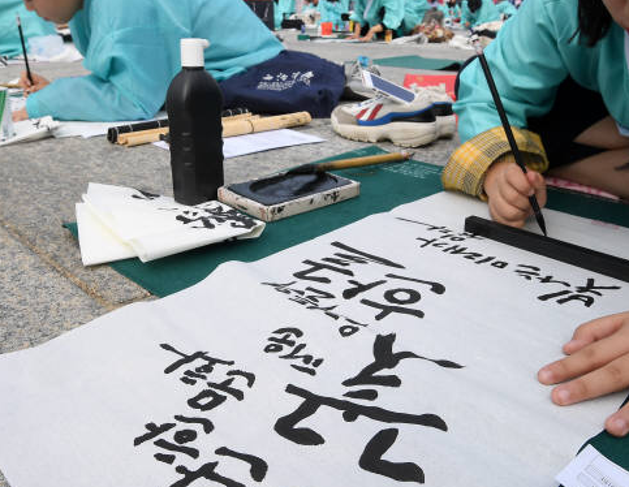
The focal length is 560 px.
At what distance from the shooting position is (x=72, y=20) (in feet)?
6.62

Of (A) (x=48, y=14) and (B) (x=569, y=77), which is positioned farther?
(A) (x=48, y=14)

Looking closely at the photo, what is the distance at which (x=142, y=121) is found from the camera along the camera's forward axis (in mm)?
1909

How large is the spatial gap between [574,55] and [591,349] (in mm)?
687

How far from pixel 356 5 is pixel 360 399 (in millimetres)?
7410

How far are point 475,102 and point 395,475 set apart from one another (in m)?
0.94

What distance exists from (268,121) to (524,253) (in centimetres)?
118

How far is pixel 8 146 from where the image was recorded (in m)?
1.73

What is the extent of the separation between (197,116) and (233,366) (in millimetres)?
559

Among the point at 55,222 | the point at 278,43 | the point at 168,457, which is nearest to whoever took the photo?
the point at 168,457

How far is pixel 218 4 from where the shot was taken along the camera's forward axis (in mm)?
2172

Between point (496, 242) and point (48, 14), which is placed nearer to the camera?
point (496, 242)

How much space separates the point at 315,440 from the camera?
55 cm

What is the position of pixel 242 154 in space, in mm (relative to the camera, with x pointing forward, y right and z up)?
(1619, -206, 259)

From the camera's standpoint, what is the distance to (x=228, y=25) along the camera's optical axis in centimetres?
220

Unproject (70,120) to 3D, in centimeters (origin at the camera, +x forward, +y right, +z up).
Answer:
(200, -86, 44)

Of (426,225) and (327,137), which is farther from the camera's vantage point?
(327,137)

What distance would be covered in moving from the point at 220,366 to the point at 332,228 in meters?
0.49

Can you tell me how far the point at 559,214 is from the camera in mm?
1163

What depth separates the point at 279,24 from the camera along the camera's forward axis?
385 inches

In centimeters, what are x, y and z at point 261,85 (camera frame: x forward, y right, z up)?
(211, -20, 60)

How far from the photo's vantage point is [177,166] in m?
1.08

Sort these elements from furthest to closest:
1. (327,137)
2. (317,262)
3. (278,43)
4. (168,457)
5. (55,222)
(278,43) > (327,137) > (55,222) > (317,262) > (168,457)
